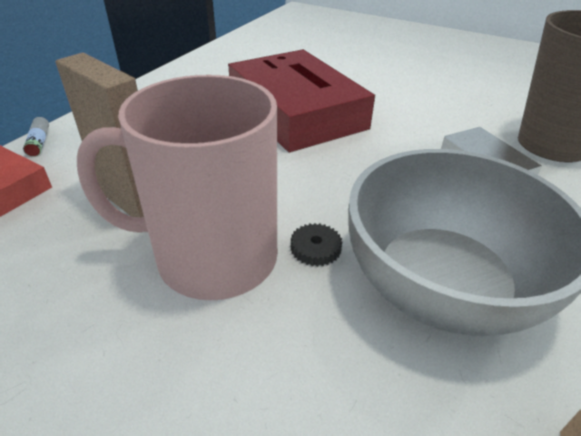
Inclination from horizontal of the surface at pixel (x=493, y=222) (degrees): 53°
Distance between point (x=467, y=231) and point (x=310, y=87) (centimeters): 20.7 cm
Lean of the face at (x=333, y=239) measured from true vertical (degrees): 90°
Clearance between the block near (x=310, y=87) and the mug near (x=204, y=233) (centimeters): 9.9 cm
